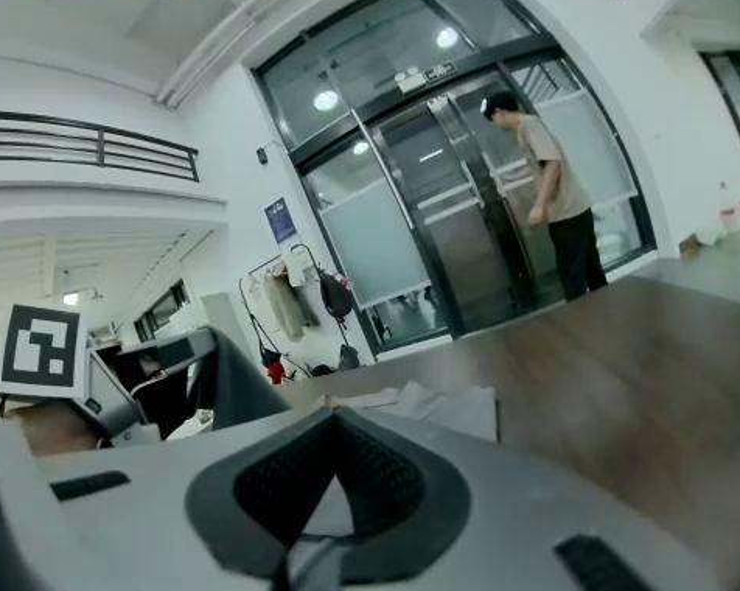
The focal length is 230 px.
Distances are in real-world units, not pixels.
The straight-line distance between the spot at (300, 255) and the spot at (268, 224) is sixty centimetres.
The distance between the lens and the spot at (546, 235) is two hundred seven centimetres.
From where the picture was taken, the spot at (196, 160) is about two hundred fifty-four centimetres away.
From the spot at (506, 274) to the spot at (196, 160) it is four hundred twenty-one centimetres.
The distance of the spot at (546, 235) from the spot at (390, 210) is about one hundred sixty-one centimetres.
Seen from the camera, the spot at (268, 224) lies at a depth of two hundred forty-five centimetres.
